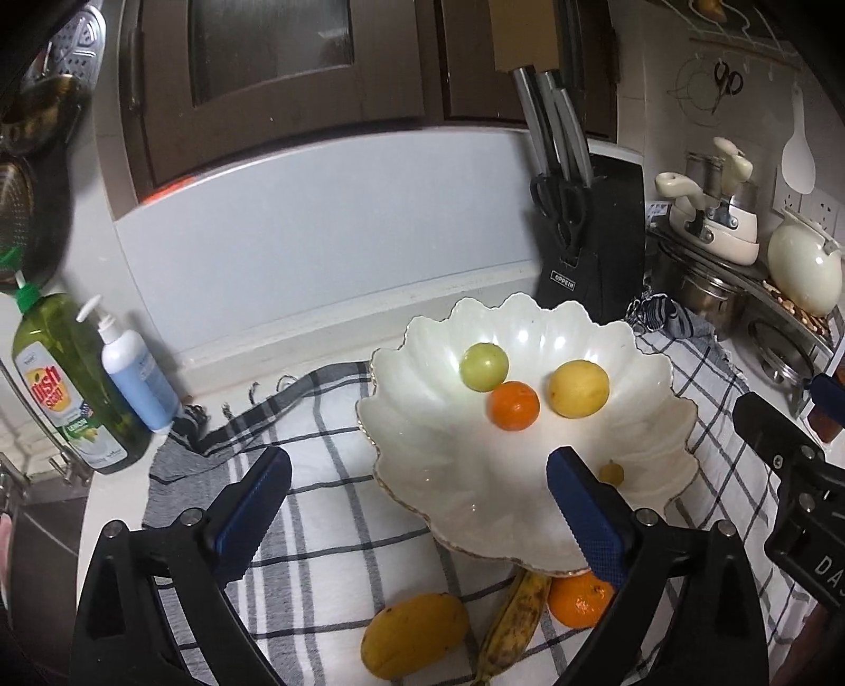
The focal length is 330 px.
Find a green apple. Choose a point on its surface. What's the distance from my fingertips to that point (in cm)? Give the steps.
Where the fingertips would meet: at (418, 443), depth: about 13.1 cm
Green apple: at (484, 365), depth: about 30.3 cm
Forward = object depth - fingertip depth = 30.3 - 13.1 = 17.2 cm
Right of the fingertips: about 6.1 cm
Down from the fingertips: about -2.8 cm
Total distance = sqrt(forward^2 + right^2 + down^2) = sqrt(17.2^2 + 6.1^2 + (-2.8)^2) = 18.5 cm
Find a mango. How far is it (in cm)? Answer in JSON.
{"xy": [415, 635], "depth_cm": 13.9}
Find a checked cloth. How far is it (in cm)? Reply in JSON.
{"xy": [328, 528], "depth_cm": 22.9}
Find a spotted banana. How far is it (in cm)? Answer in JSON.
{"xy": [509, 623], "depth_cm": 14.5}
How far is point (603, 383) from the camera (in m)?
0.251
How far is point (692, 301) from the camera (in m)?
0.358
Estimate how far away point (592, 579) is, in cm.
14.8
